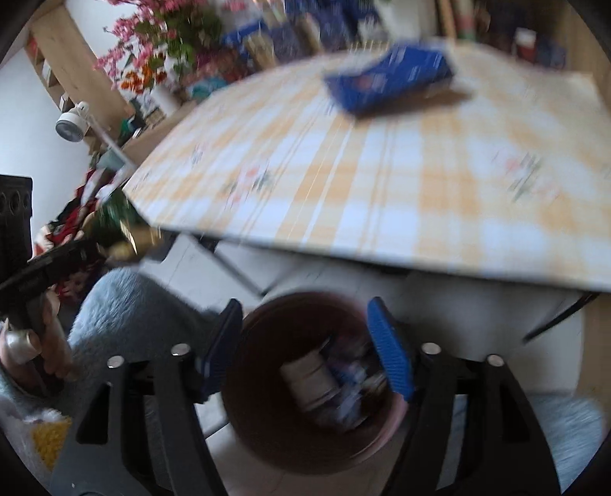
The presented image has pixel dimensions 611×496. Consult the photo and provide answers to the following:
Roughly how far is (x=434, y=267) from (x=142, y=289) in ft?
1.098

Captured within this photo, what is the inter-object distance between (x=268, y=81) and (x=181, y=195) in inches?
15.60

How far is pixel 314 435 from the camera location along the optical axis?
0.328 meters

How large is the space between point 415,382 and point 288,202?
6.70 inches

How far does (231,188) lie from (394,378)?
0.238 meters

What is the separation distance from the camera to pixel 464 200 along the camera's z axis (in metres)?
0.145

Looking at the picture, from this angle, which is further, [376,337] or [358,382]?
[358,382]

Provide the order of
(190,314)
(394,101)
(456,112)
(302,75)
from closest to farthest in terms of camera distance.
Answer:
(456,112)
(394,101)
(190,314)
(302,75)

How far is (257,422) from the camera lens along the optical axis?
0.947 feet

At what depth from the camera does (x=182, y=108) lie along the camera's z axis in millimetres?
947

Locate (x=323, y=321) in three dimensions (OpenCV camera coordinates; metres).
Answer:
(0.031, 0.131, 0.408)

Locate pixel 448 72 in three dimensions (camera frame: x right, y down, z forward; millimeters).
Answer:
(156, -191, 170)

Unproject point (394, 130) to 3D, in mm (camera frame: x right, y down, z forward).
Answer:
(92, -121, 212)

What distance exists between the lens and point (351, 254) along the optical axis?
0.158 meters

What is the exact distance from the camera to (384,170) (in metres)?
0.186

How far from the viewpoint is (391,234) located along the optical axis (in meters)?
0.153

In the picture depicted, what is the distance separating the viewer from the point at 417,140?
194 mm

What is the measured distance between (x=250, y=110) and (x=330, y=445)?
61.9cm

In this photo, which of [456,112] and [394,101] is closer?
[456,112]

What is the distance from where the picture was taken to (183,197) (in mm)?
282

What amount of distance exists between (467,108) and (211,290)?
0.900 metres

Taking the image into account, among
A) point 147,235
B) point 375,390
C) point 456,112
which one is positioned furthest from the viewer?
point 375,390

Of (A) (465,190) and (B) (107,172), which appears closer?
(A) (465,190)
